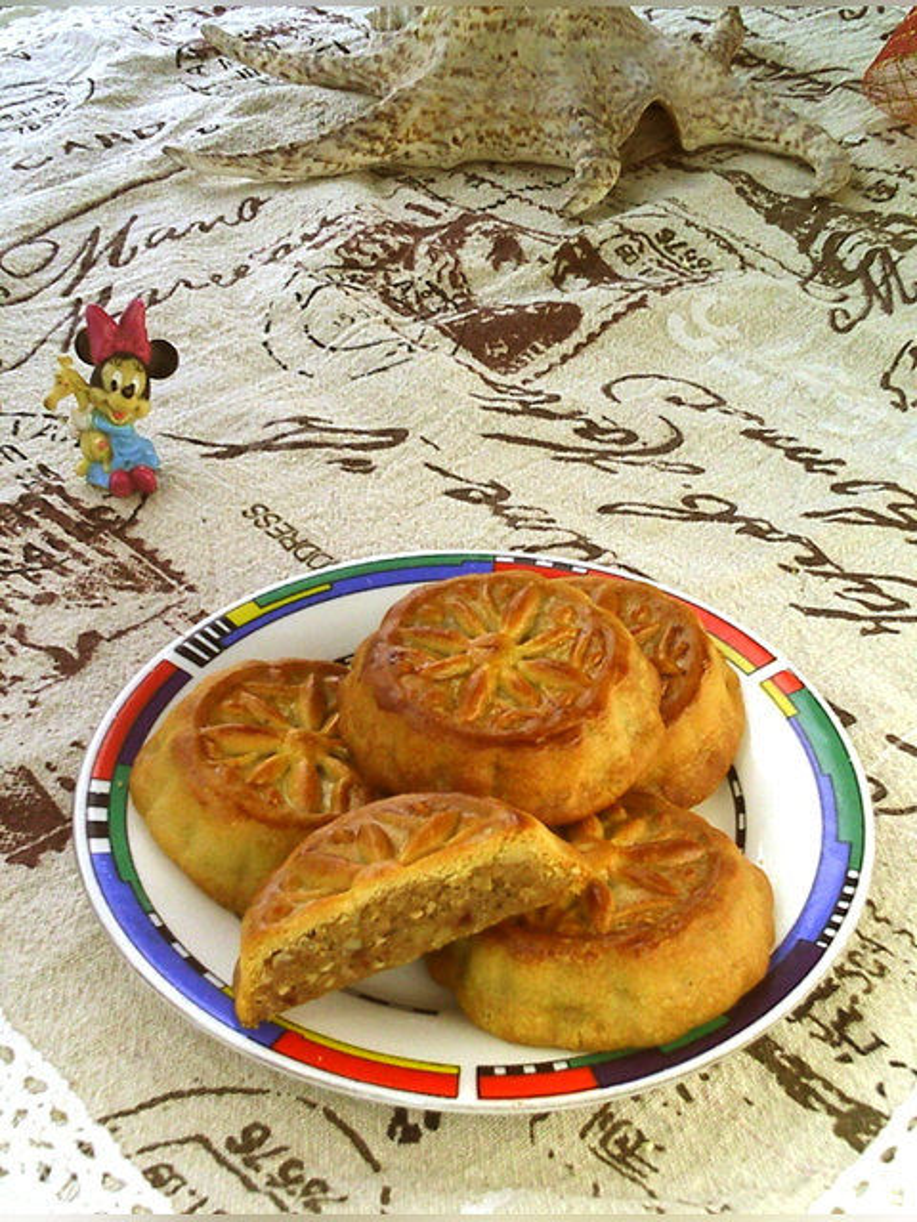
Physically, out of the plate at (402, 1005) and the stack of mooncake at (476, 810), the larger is the plate.
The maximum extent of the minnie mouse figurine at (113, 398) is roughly 6.8 cm.
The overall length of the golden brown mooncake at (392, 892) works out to 7.6 cm.
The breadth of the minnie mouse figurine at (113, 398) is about 3.6 cm.
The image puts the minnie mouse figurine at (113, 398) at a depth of 68.1 cm.
